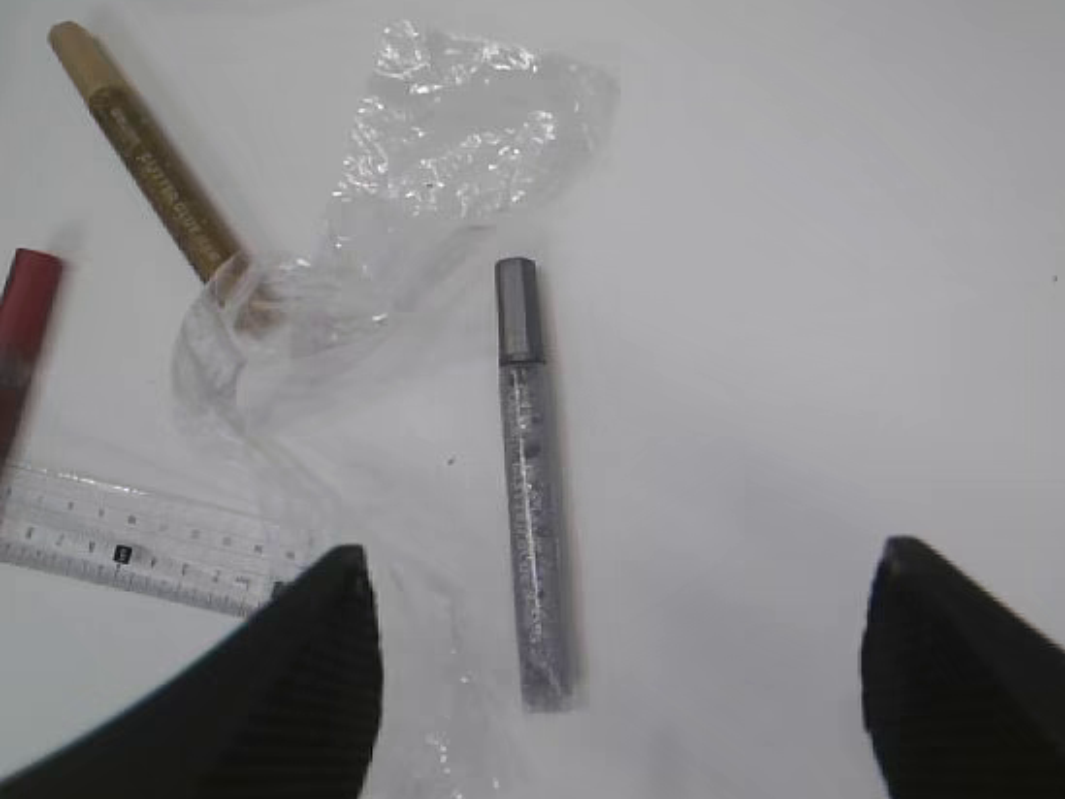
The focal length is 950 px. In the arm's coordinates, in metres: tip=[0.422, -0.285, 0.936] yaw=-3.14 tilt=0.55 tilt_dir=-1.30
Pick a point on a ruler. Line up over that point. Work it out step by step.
Ruler: pixel (136, 542)
Spot straight below the gripper: (693, 509)
Gap right in the image ≈ -0.168 m
Gap up in the image ≈ -0.010 m
Image right, in the arm's axes = (cos(yaw), sin(yaw)) = (cos(-3.14), sin(-3.14)) = (-1.000, -0.002)
Image up, in the arm's axes = (-sin(yaw), cos(yaw)) = (0.002, -1.000)
Move = gap right × image right + gap up × image up = -0.168 × (-1.000, -0.002) + (-0.010) × (0.002, -1.000) = (0.168, 0.010) m
Goal = tip + move = (0.422, -0.285) + (0.168, 0.010) = (0.590, -0.275) m
Distance to move = √(0.168² + 0.010²) = 0.168 m
Already lined up (within 0.02 m)? 0.168 ≥ 0.02, so no
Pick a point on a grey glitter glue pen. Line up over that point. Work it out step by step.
Grey glitter glue pen: pixel (526, 464)
Spot straight below the gripper: (693, 509)
Gap right in the image ≈ -0.047 m
Gap up in the image ≈ 0.013 m
Image right, in the arm's axes = (cos(yaw), sin(yaw)) = (cos(-3.14), sin(-3.14)) = (-1.000, -0.002)
Image up, in the arm's axes = (-sin(yaw), cos(yaw)) = (0.002, -1.000)
Move = gap right × image right + gap up × image up = -0.047 × (-1.000, -0.002) + 0.013 × (0.002, -1.000) = (0.047, -0.013) m
Goal = tip + move = (0.422, -0.285) + (0.047, -0.013) = (0.469, -0.298) m
Distance to move = √(0.047² + (-0.013)²) = 0.049 m
Already lined up (within 0.02 m)? 0.049 ≥ 0.02, so no
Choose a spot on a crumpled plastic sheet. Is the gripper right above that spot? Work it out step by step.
Crumpled plastic sheet: pixel (418, 173)
Spot straight below the gripper: (693, 509)
Gap right in the image ≈ -0.087 m
Gap up in the image ≈ 0.105 m
Image right, in the arm's axes = (cos(yaw), sin(yaw)) = (cos(-3.14), sin(-3.14)) = (-1.000, -0.002)
Image up, in the arm's axes = (-sin(yaw), cos(yaw)) = (0.002, -1.000)
Move = gap right × image right + gap up × image up = -0.087 × (-1.000, -0.002) + 0.105 × (0.002, -1.000) = (0.087, -0.105) m
Goal = tip + move = (0.422, -0.285) + (0.087, -0.105) = (0.509, -0.390) m
Distance to move = √(0.087² + (-0.105)²) = 0.136 m
Lined up (within 0.02 m)? 0.136 ≥ 0.02, so no
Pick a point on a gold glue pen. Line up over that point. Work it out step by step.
Gold glue pen: pixel (146, 144)
Spot straight below the gripper: (693, 509)
Gap right in the image ≈ -0.173 m
Gap up in the image ≈ 0.115 m
Image right, in the arm's axes = (cos(yaw), sin(yaw)) = (cos(-3.14), sin(-3.14)) = (-1.000, -0.002)
Image up, in the arm's axes = (-sin(yaw), cos(yaw)) = (0.002, -1.000)
Move = gap right × image right + gap up × image up = -0.173 × (-1.000, -0.002) + 0.115 × (0.002, -1.000) = (0.173, -0.115) m
Goal = tip + move = (0.422, -0.285) + (0.173, -0.115) = (0.595, -0.400) m
Distance to move = √(0.173² + (-0.115)²) = 0.208 m
Already lined up (within 0.02 m)? 0.208 ≥ 0.02, so no
